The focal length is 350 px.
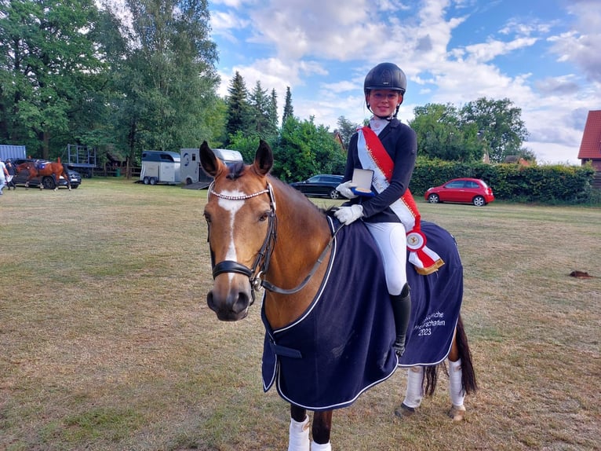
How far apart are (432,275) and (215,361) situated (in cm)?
250

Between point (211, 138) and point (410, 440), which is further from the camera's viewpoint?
point (211, 138)

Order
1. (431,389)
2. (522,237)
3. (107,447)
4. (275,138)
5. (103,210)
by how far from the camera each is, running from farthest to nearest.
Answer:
(275,138) > (103,210) > (522,237) > (431,389) > (107,447)

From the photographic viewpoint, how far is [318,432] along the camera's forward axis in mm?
2223

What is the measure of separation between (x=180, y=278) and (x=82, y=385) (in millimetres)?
3167

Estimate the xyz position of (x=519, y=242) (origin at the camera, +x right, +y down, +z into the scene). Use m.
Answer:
(6.28, 0.48, 10.13)

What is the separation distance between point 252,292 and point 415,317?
143cm

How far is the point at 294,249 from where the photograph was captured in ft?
6.80

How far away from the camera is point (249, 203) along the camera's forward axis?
1.78 m

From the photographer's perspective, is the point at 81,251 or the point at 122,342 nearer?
the point at 122,342

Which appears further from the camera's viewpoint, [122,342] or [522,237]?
[522,237]

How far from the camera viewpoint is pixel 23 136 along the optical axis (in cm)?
3691

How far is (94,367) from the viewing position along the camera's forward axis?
3.66 meters

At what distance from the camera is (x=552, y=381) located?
3.51m

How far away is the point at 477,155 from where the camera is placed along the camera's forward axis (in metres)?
33.4

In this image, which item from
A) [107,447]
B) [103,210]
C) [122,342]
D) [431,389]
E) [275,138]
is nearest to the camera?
[107,447]

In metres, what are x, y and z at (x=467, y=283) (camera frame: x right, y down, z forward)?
(3.08, 1.06, 6.51)

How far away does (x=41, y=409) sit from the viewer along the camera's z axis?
299 cm

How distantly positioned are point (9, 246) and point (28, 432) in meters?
7.09

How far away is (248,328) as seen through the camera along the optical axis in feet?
15.4

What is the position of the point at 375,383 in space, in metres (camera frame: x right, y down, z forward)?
(0.49, 1.04, 2.31)

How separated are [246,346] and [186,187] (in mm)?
27489

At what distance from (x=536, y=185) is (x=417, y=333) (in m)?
26.1
